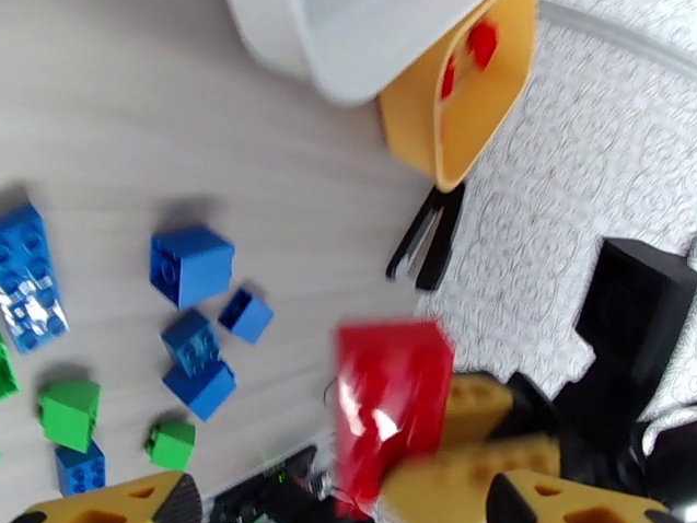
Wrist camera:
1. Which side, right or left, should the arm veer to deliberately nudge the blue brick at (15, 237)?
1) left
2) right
1)
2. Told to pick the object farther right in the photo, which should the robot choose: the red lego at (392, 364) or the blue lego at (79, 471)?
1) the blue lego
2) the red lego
2)
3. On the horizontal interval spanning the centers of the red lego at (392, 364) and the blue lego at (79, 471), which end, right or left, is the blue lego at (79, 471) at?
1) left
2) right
1)
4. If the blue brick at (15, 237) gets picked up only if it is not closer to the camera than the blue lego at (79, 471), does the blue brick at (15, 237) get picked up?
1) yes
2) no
2)
